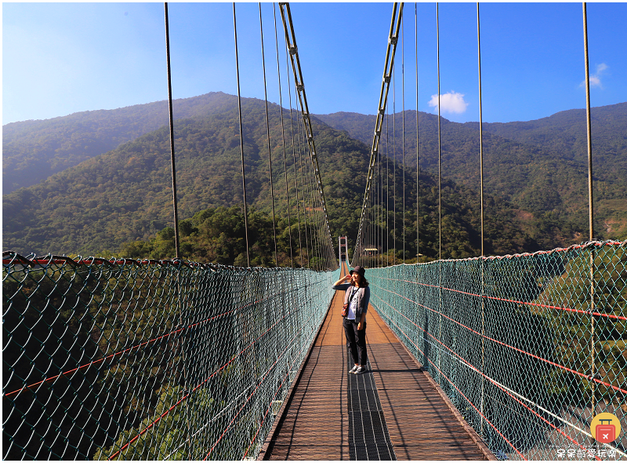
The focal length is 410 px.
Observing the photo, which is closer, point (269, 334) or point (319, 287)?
point (269, 334)

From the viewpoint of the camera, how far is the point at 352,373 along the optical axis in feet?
15.7

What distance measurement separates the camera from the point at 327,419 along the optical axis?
3424 mm

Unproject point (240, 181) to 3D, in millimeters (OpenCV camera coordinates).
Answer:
(-7217, -4901, 40375)

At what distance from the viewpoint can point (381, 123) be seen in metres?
18.4

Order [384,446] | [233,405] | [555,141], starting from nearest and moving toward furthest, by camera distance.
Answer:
[233,405]
[384,446]
[555,141]

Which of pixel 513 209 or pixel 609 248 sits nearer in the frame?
pixel 609 248

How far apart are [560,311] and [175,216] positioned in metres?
2.34

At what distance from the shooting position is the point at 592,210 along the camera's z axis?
253 centimetres

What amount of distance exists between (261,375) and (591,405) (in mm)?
2088

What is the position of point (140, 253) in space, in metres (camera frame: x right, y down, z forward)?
(-9.63, 1.24, 22.84)

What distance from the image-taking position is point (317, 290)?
889 centimetres

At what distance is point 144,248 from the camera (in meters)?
23.3

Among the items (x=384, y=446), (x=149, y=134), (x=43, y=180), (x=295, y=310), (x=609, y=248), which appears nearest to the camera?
(x=609, y=248)

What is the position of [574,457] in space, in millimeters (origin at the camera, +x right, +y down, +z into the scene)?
(1291, 1120, 2031)

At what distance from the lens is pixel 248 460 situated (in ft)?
8.66

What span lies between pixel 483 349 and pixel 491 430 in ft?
1.92

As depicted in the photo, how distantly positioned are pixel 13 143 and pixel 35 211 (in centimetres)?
2046

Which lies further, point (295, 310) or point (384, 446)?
point (295, 310)

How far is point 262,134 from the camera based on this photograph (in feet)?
182

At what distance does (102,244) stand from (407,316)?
24819mm

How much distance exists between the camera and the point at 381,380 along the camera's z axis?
4.51m

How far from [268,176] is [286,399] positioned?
3654 cm
